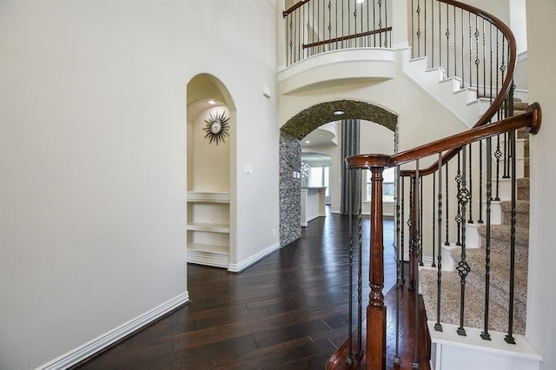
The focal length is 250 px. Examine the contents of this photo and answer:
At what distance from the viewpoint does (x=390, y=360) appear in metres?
1.35

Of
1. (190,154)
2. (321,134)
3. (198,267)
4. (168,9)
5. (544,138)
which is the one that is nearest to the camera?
(544,138)

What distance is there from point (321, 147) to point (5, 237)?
28.1 ft

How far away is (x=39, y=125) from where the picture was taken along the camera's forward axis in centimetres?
126

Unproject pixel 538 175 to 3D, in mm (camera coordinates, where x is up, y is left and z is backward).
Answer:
(41, -1062, -1013)

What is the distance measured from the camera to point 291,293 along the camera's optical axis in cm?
235

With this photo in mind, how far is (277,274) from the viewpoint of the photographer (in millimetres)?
2834

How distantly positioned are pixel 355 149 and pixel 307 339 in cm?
760

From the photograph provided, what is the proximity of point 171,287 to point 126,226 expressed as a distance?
0.68 meters

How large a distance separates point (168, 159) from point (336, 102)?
267cm

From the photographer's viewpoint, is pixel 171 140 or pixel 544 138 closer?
pixel 544 138

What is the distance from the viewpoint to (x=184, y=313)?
1.97 metres

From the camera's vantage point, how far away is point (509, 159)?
2.17 meters

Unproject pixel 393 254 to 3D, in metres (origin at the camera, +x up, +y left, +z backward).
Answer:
(-1.01, -1.69, -3.64)

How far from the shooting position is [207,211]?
12.0 ft

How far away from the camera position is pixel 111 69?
5.26ft

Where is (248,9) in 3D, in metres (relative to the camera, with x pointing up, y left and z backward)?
(2.24, 0.37, -3.16)

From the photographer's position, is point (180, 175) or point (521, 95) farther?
point (521, 95)

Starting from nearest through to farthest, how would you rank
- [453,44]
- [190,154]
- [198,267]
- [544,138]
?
1. [544,138]
2. [198,267]
3. [190,154]
4. [453,44]

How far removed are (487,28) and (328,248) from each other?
4.74 m

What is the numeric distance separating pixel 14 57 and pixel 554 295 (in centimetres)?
247

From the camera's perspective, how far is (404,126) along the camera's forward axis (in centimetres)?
332

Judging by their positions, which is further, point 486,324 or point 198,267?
point 198,267
